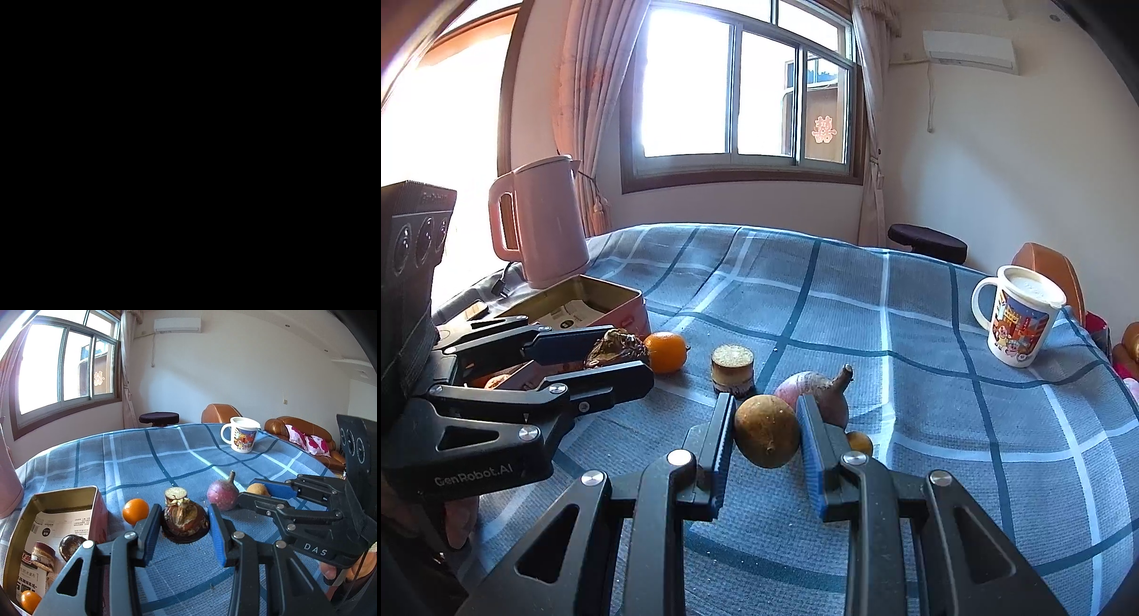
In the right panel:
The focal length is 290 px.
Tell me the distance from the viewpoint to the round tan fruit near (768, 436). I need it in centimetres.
About 9.7 centimetres.
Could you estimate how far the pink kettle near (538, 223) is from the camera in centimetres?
The camera is 36.3 centimetres from the pink kettle near (538, 223).
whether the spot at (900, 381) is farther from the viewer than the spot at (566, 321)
no
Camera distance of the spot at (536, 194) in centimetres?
I'd estimate 33.8 centimetres.
